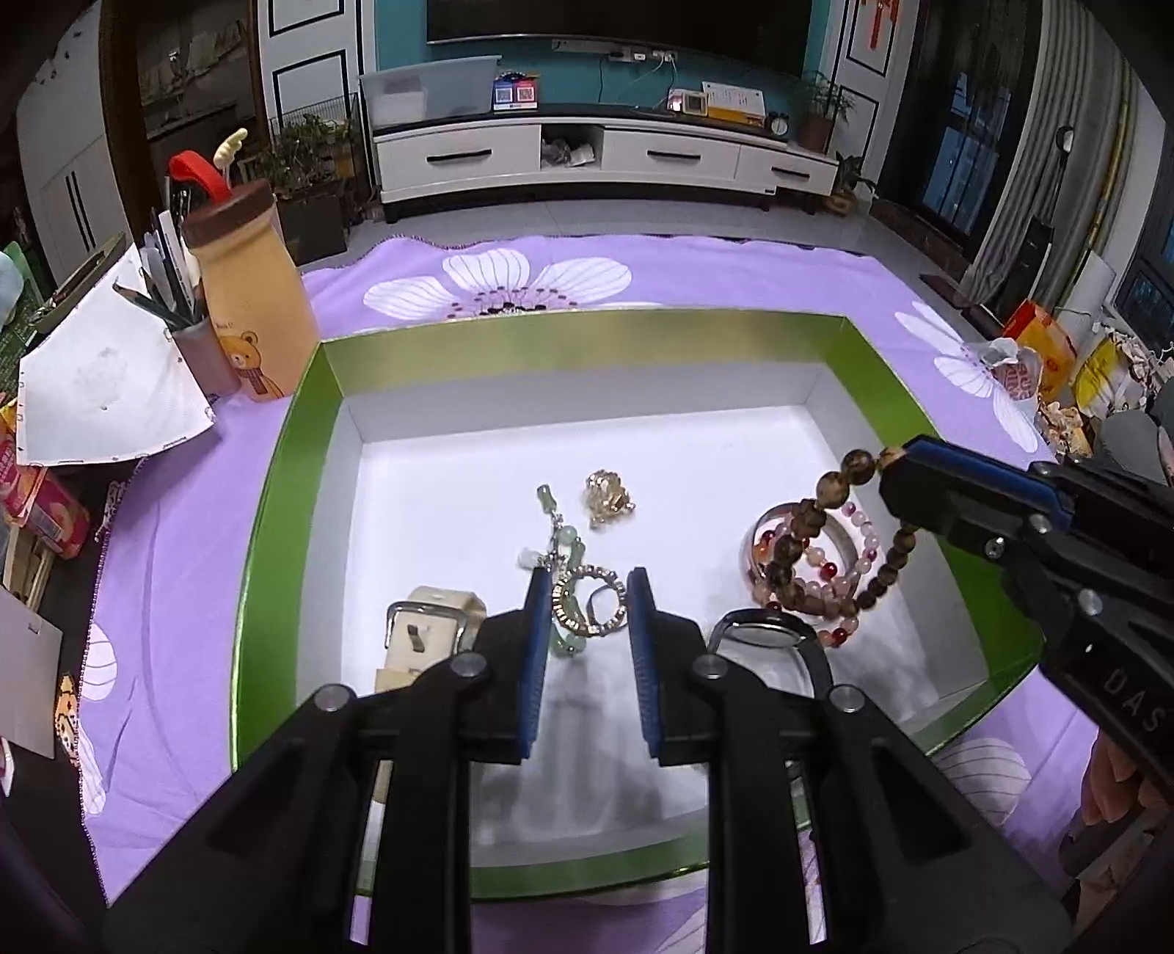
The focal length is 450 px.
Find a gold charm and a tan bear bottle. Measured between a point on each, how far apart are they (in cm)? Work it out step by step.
Gold charm: pixel (608, 497), depth ≈ 20.4 cm
Tan bear bottle: pixel (245, 293), depth ≈ 19.4 cm
Offset in the image plane ≈ 24.1 cm
Depth offset = 20.4 - 19.4 = 1.0 cm
Distance = √(offset in the image plane² + depth offset²) = √(24.1² + 1.0²) = 24.1 cm
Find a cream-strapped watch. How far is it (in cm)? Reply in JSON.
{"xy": [434, 624], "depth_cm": 11.8}
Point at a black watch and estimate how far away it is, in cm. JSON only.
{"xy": [768, 622], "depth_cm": 15.1}
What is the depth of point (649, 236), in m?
0.418
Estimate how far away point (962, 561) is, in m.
0.147
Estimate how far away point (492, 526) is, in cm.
20.5
